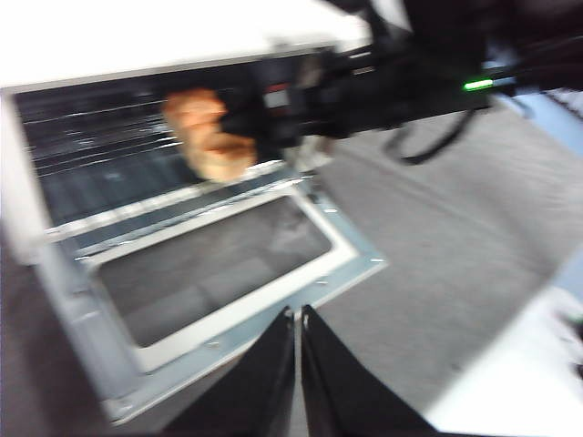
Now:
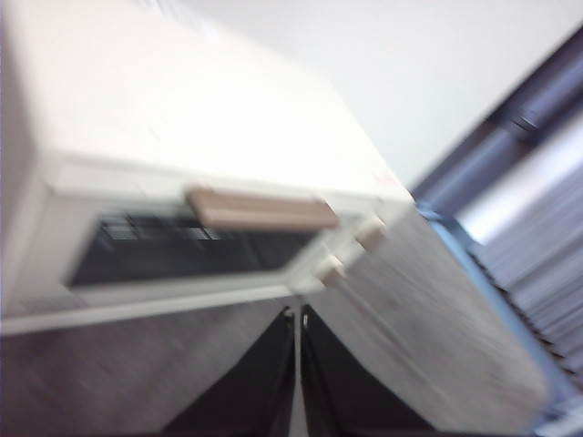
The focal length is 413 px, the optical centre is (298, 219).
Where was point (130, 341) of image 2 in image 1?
[157, 250]
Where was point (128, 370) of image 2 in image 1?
[161, 272]
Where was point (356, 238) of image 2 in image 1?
hidden
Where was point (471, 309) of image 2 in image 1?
[520, 140]
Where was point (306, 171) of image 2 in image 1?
[233, 37]
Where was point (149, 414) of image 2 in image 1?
[187, 300]
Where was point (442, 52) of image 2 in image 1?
out of view
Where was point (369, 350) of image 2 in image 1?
[399, 206]
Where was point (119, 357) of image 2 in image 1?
[150, 264]
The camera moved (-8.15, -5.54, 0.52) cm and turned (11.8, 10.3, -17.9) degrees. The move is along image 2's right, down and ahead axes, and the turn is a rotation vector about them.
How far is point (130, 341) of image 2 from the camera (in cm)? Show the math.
Match in image 1: (157, 250)
Lens distortion: small
Without the rotation = (157, 250) rotated by (-11.8, -10.3, 17.9) degrees = (46, 280)
Disparity in x = 46 - 130 = -84 px
Pixels from centre = 46 - 298 = -252 px
Depth = (focal length * move right - pixels from centre * move ahead) / disparity = (413 * (-8.15) - (-252) * 0.52) / (-84) = (-3365.95 - (-131.04)) / (-84) = -3234.91 / (-84) = 38.5 cm
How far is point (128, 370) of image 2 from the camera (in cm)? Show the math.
Match in image 1: (161, 272)
Lens distortion: small
Without the rotation = (161, 272) rotated by (-11.8, -10.3, 17.9) degrees = (40, 305)
Disparity in x = 40 - 128 = -88 px
Pixels from centre = 40 - 298 = -258 px
Depth = (focal length * move right - pixels from centre * move ahead) / disparity = (413 * (-8.15) - (-258) * 0.52) / (-88) = (-3365.95 - (-134.16)) / (-88) = -3231.79 / (-88) = 36.7 cm
